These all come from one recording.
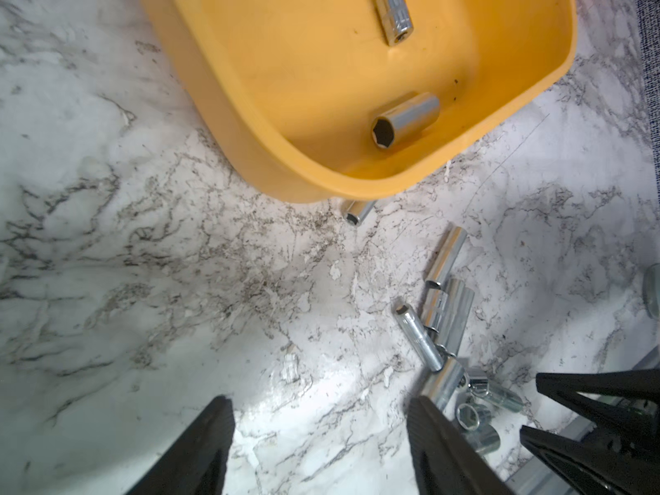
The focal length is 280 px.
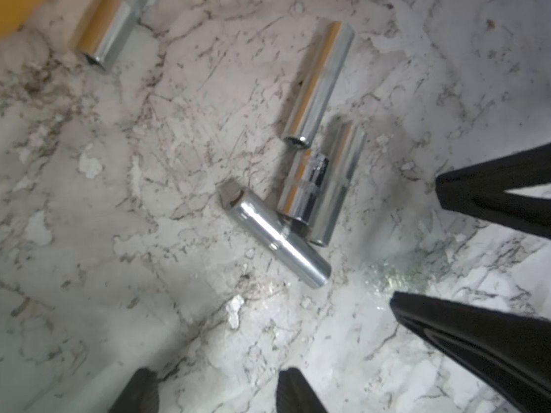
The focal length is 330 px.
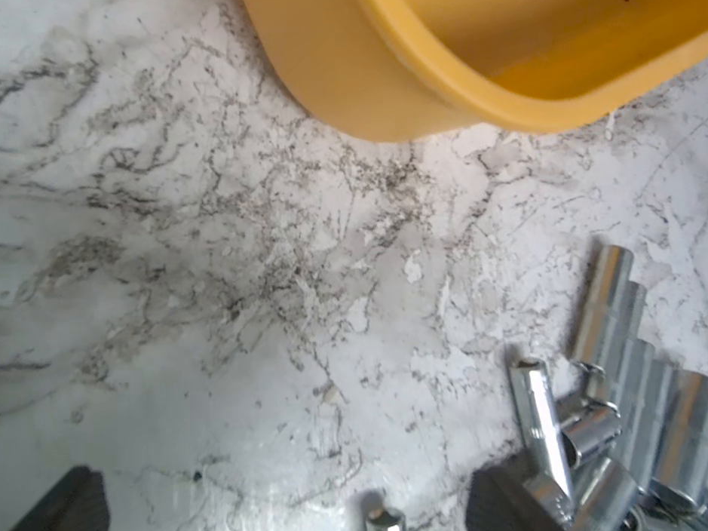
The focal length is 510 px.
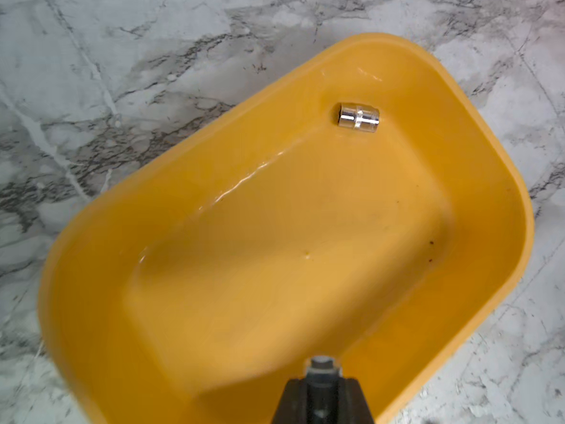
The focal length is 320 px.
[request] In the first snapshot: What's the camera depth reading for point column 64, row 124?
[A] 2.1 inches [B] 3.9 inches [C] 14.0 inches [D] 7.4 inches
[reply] B
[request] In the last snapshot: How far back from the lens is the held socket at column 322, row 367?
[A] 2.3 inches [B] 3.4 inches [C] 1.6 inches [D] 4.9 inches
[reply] B
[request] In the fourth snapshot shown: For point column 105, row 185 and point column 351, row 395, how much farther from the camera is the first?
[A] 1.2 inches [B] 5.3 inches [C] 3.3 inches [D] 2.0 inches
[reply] B
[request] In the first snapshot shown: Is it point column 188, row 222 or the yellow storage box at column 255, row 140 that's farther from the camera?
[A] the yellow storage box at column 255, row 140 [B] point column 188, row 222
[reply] B
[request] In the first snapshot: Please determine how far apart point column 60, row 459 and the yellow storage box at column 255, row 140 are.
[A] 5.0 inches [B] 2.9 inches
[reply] A
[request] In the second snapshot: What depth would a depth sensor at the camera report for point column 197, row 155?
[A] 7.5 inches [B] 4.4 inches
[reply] B
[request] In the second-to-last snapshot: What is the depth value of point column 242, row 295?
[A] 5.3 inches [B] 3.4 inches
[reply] A
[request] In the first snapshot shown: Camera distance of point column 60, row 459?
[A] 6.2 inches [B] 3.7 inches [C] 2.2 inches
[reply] B
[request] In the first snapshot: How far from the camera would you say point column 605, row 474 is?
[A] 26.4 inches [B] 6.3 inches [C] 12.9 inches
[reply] B
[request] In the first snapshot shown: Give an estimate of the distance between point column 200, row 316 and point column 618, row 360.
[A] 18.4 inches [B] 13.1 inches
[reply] A
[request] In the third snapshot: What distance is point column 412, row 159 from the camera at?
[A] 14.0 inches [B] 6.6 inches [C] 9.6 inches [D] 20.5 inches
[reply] B
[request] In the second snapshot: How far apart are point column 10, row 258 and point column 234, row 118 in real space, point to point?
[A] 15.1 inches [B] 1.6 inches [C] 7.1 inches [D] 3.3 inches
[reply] D
